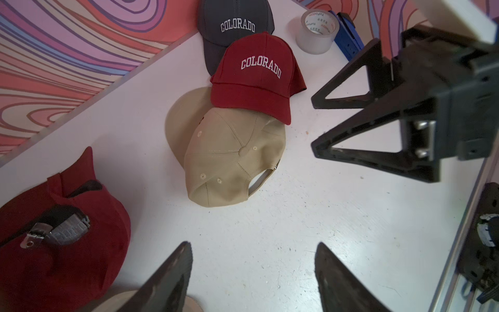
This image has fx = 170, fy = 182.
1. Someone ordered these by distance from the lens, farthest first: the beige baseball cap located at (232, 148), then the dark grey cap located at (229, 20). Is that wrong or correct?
wrong
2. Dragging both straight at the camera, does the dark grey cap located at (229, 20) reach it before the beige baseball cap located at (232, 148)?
no
